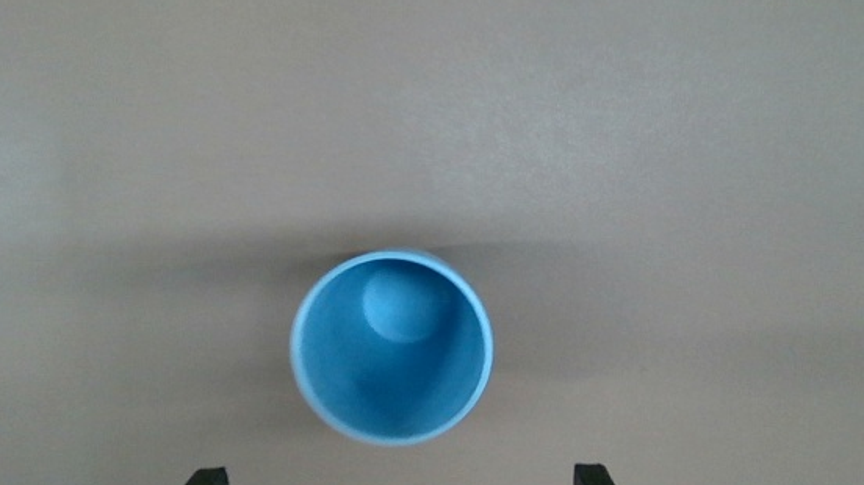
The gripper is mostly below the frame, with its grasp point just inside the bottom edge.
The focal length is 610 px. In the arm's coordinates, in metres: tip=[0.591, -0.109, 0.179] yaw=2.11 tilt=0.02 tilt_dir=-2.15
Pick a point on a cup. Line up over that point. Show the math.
Cup: at (392, 330)
Spot straight below the gripper: (423, 330)
Offset right in the image ≈ -0.018 m
Offset up in the image ≈ 0.000 m
Image right, in the arm's axes = (cos(yaw), sin(yaw)) = (cos(2.11), sin(2.11)) = (-0.513, 0.858)
Image up, in the arm's axes = (-sin(yaw), cos(yaw)) = (-0.858, -0.513)
Move = offset right × image right + offset up × image up = -0.018 × (-0.513, 0.858) + 0.000 × (-0.858, -0.513) = (0.009, -0.015) m
New position = tip + move = (0.591, -0.109) + (0.009, -0.015) = (0.600, -0.124) m
Length of the move = √(0.009² + (-0.015)²) = 0.017 m
Lined up already (within 0.02 m)? 0.017 < 0.02, so yes
